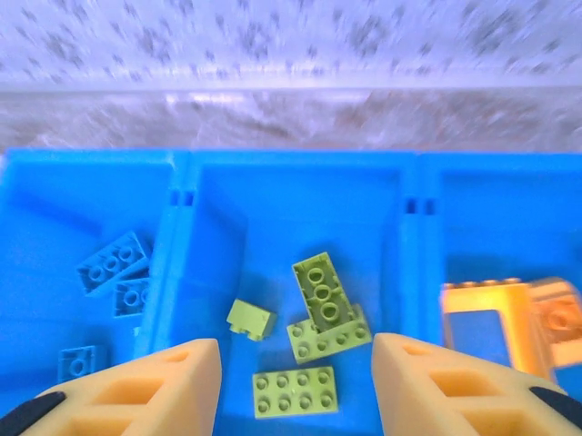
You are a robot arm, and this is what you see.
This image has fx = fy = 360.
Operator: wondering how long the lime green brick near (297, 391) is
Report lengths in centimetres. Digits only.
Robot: 6
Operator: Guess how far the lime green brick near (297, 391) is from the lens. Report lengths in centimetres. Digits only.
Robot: 27
